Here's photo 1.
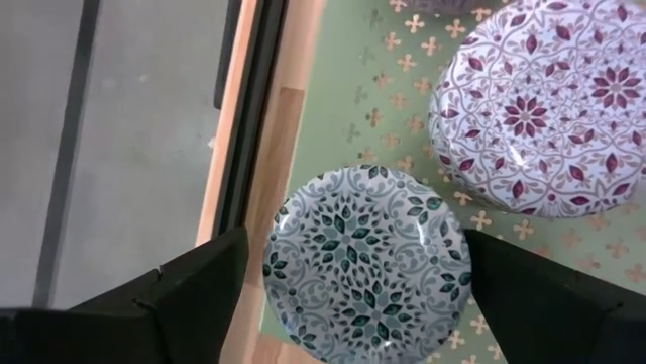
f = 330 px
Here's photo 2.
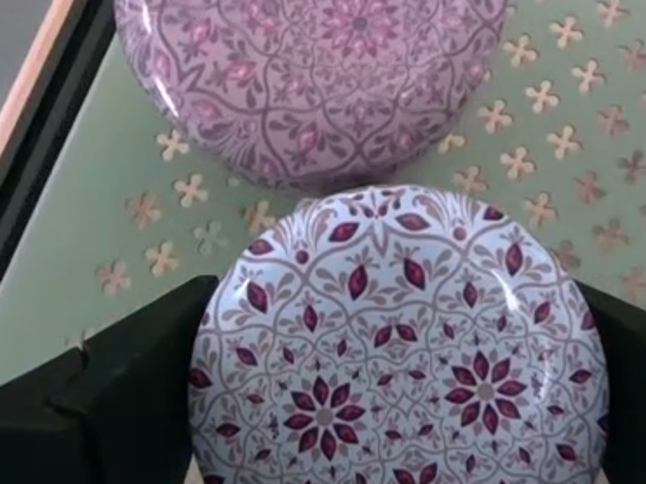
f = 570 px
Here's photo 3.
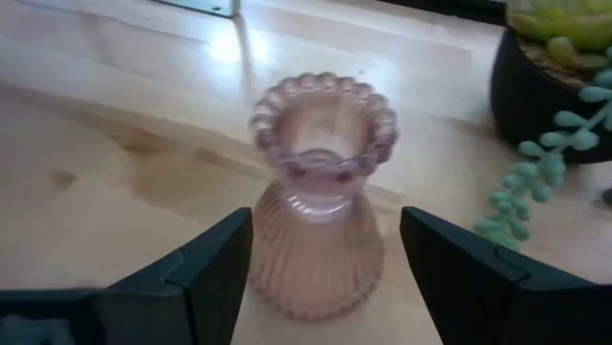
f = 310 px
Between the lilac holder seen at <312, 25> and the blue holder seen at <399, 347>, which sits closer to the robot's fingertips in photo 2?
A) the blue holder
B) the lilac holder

A

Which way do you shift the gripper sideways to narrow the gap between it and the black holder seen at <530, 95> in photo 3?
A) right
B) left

A

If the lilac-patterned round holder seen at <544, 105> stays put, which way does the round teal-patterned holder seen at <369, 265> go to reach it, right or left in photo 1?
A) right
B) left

A

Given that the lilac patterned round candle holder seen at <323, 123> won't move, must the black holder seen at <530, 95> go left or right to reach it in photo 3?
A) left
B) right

A

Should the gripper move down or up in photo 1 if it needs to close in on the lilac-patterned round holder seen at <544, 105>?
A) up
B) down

A

